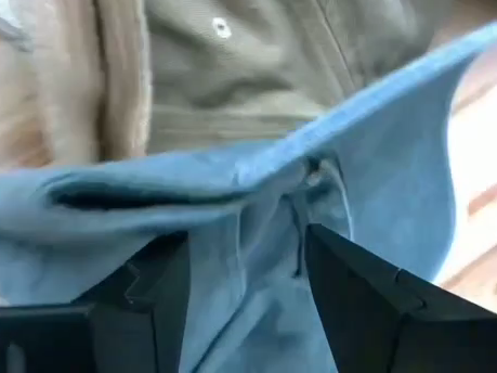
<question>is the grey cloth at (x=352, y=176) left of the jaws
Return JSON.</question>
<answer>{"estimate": false}</answer>
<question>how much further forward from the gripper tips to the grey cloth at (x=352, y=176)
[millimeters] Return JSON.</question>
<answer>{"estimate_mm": 70}</answer>
